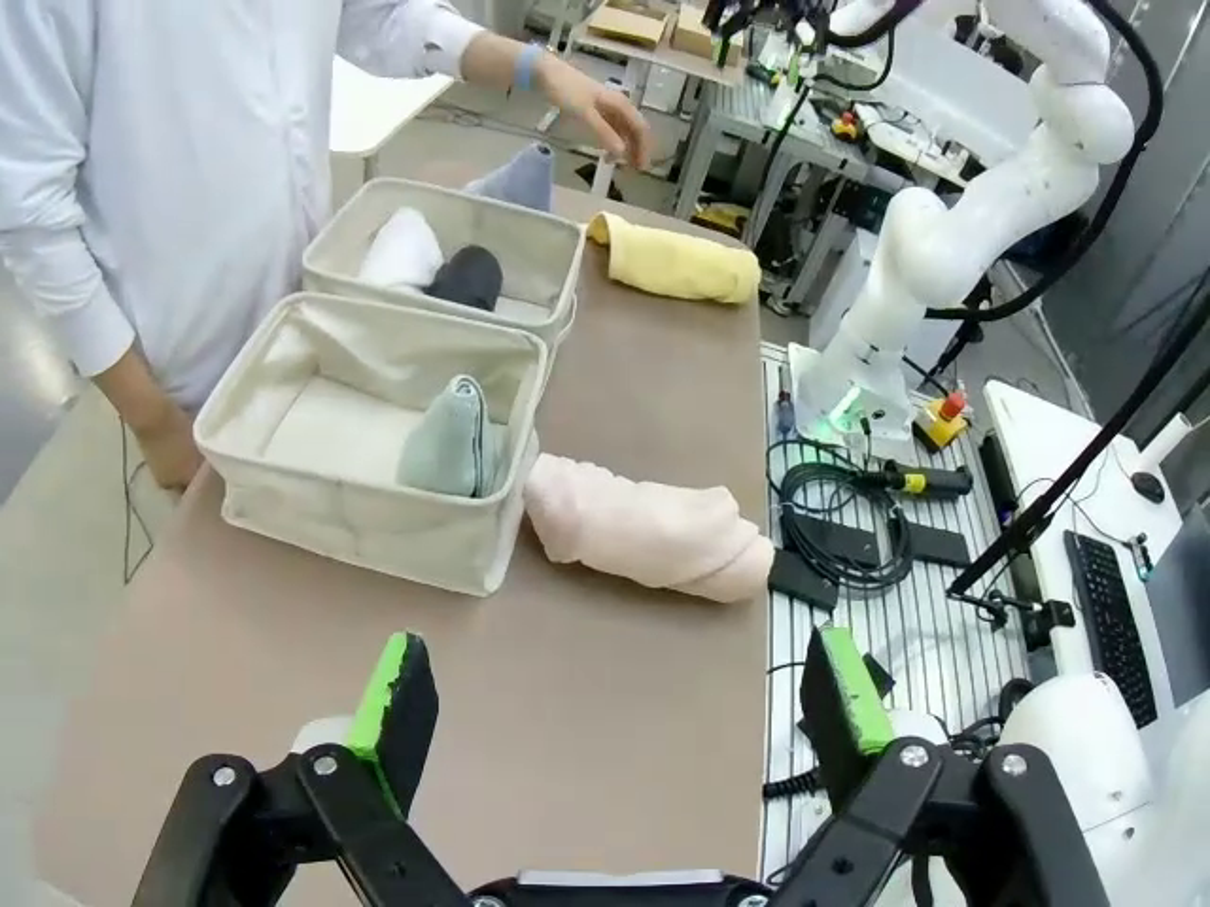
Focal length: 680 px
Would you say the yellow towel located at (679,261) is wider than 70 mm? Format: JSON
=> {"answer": true}
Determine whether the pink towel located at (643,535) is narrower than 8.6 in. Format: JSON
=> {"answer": true}
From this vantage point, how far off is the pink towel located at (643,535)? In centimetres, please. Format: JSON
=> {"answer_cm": 60}
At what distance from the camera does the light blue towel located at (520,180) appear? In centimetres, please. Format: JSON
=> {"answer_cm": 86}
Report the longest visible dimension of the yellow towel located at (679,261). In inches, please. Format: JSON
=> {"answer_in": 10}
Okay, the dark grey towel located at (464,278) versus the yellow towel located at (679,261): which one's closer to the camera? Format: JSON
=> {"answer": "dark grey towel"}
